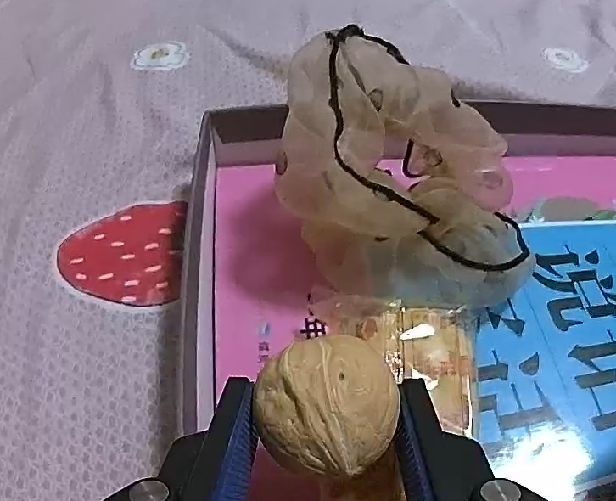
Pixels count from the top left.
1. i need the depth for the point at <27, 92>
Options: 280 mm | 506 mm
280 mm
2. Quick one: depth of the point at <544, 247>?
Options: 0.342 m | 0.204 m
0.204 m
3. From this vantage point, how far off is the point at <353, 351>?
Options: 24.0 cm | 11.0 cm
11.0 cm
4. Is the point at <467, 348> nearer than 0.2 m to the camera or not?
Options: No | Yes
Yes
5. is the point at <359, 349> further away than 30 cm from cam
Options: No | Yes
No
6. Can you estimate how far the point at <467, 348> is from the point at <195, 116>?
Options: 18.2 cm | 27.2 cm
18.2 cm
